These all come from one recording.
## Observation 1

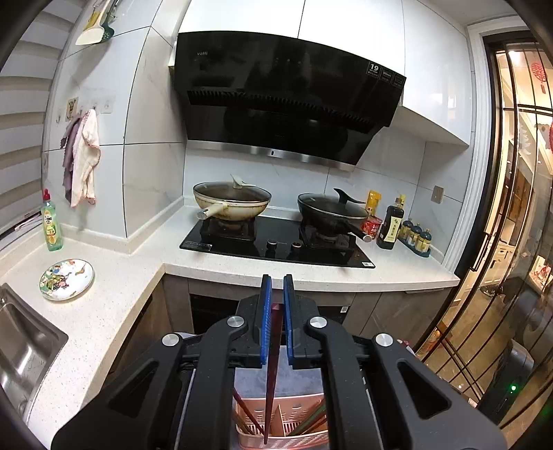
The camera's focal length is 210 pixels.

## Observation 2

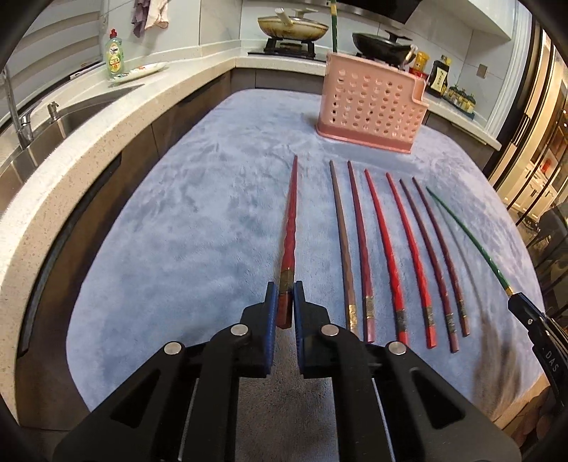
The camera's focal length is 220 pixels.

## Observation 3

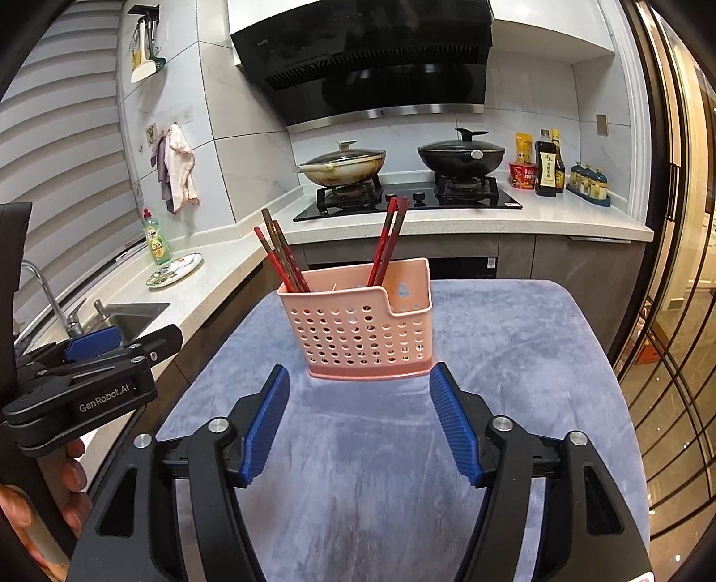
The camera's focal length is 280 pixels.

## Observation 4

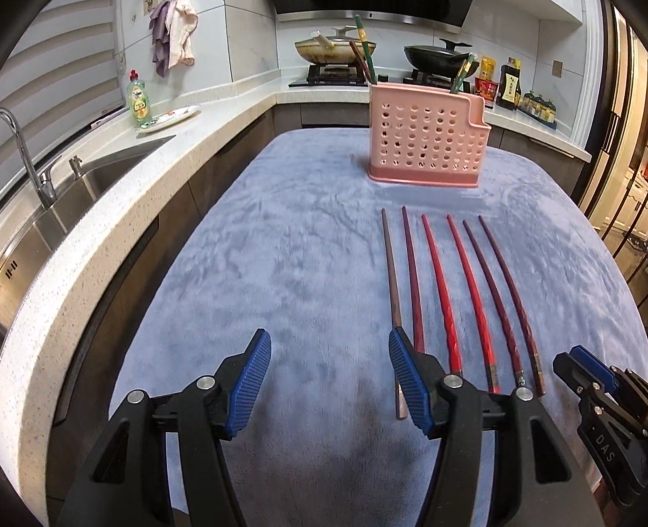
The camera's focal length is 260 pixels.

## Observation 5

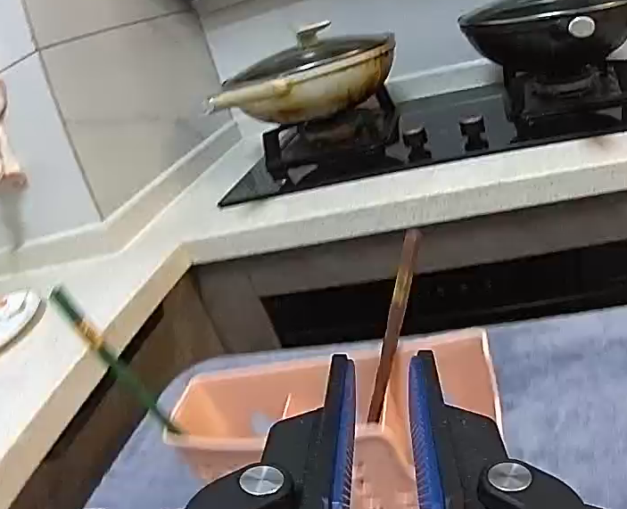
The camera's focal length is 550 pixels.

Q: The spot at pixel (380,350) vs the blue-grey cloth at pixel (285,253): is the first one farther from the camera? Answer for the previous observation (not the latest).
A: no
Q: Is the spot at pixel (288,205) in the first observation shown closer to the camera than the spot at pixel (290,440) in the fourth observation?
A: no
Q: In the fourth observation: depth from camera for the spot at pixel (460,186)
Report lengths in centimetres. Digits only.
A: 34.9
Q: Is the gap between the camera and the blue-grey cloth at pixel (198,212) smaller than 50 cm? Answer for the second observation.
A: yes
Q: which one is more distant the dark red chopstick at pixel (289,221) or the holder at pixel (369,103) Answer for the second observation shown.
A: holder
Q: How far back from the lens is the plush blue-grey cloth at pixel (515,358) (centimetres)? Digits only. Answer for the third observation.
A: 35.0
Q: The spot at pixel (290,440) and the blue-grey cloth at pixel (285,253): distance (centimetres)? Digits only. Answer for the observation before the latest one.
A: 18.1
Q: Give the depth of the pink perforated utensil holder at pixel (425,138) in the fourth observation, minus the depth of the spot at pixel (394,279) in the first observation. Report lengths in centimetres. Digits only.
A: -41.9
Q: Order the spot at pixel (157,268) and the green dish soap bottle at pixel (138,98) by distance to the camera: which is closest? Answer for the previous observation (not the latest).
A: spot at pixel (157,268)
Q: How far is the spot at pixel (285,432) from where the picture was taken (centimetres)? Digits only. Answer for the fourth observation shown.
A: 14.8
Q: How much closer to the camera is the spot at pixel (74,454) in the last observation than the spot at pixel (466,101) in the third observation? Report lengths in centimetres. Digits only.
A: 30.8
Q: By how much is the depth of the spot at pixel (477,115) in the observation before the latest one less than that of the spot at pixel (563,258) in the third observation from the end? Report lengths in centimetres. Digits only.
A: 38.2
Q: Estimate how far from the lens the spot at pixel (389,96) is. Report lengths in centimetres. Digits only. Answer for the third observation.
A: 91.2
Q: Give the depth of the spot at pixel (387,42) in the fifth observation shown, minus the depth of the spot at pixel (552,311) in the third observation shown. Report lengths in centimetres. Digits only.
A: 47.3
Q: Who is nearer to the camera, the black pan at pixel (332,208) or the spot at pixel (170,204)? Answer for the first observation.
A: black pan at pixel (332,208)
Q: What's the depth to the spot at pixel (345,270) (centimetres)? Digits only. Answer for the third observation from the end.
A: 36.5
